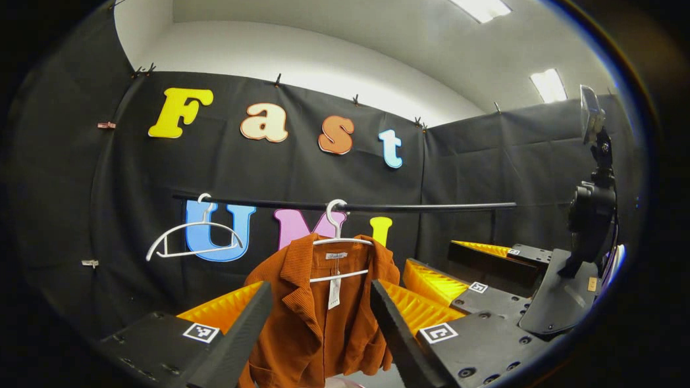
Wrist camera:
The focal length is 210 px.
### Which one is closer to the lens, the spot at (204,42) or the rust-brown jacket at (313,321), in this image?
rust-brown jacket at (313,321)

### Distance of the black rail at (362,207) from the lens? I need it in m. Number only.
0.430

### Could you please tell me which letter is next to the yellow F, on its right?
The brown letter a

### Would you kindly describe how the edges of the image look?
The view is a curved fisheye one, with dark areas around the edges and corners.

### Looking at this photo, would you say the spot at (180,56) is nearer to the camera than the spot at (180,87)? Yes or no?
No.

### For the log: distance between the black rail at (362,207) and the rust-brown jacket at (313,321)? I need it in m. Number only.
0.272

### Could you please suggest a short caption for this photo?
Jacket hanging on a dark rail

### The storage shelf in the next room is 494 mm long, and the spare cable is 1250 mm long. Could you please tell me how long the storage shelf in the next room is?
494 mm

